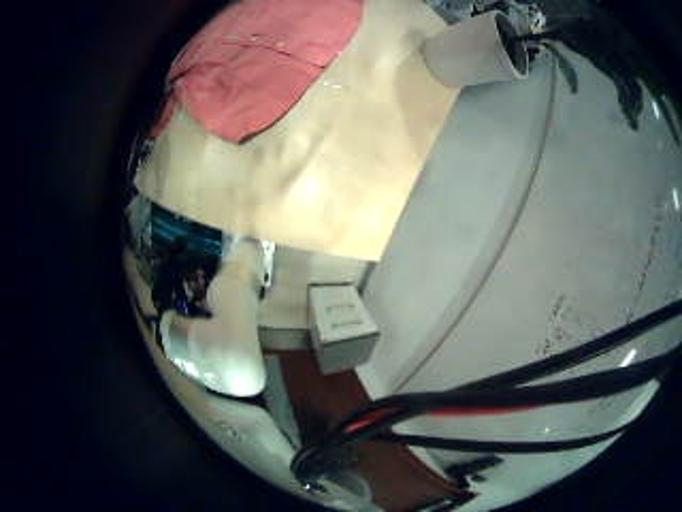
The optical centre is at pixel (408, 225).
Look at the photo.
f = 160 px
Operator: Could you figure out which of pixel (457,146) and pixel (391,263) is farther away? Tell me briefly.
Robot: For pixel (457,146) versus pixel (391,263), the deeper object is pixel (391,263).
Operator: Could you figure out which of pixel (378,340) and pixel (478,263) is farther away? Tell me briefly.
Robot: For pixel (378,340) versus pixel (478,263), the deeper object is pixel (378,340).
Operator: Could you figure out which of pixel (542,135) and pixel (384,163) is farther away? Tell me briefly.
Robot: For pixel (542,135) versus pixel (384,163), the deeper object is pixel (542,135).
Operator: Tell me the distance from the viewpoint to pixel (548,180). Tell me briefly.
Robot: The depth of pixel (548,180) is 53.2cm.
